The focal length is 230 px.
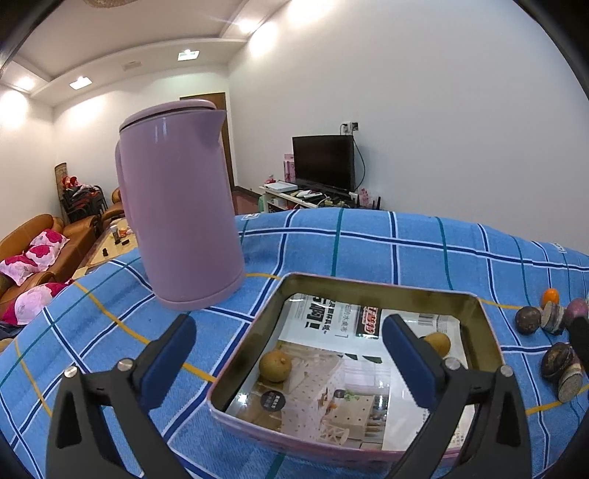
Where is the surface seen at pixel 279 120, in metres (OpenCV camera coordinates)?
(-0.107, -1.572, 2.361)

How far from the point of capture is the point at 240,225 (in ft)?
1.230

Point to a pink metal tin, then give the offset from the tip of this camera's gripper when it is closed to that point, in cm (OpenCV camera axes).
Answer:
(368, 288), offset (7.5, -0.1, 7.0)

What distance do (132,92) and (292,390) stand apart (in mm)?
4685

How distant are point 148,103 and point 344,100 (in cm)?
350.3

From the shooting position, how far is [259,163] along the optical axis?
10.329ft

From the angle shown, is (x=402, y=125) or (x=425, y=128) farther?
(x=402, y=125)

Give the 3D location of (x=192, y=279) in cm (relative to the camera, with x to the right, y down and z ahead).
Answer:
(-10.6, 3.0, 23.2)

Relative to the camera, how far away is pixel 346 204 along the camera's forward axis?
1.556 m

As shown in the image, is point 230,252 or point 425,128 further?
point 425,128

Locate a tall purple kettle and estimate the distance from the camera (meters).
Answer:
(180, 206), 0.200 meters

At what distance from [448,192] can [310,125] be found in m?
1.454

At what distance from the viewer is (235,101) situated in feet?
10.866

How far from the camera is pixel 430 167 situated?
112.2cm

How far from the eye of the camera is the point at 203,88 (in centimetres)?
317.4

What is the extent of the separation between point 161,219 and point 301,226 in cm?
19.2

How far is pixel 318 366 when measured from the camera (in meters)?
0.171

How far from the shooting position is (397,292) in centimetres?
19.3

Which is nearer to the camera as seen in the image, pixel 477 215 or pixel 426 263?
pixel 426 263
